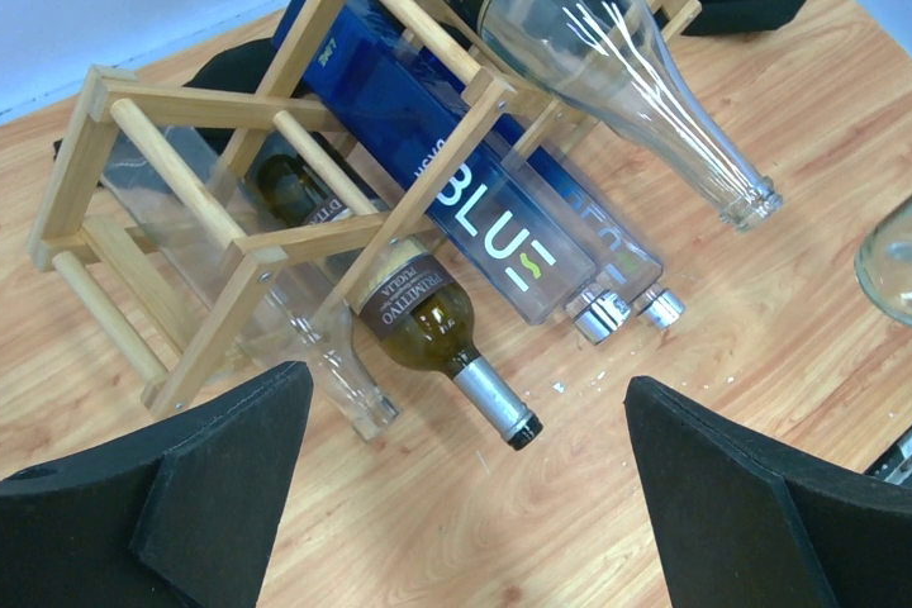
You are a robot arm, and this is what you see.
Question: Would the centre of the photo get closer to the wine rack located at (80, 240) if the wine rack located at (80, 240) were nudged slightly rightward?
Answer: yes

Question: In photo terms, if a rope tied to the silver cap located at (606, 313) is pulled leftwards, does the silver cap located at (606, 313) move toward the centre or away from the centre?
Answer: toward the centre

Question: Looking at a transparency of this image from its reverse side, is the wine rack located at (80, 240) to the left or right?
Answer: right

